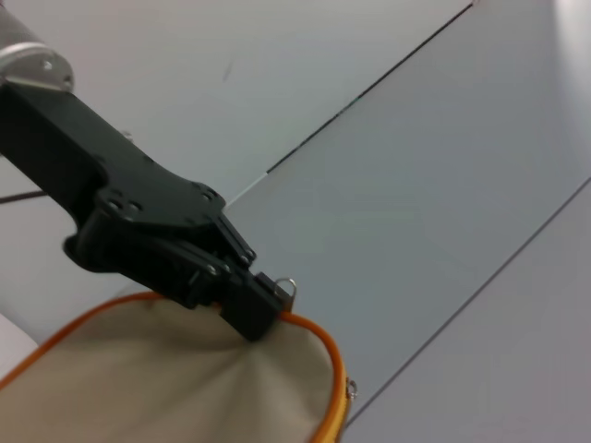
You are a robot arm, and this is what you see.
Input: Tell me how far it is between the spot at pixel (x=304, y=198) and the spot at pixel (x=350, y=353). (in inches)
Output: About 10.2 inches.
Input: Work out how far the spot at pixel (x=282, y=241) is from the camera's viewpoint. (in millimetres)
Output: Looks like 766 millimetres.
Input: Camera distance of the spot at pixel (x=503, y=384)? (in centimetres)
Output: Depth: 54.2 centimetres.
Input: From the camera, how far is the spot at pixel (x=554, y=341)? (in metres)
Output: I'd say 0.546 metres.
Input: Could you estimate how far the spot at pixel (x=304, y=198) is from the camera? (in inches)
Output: Depth: 31.5 inches.
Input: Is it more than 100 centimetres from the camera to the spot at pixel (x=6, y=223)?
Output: No.
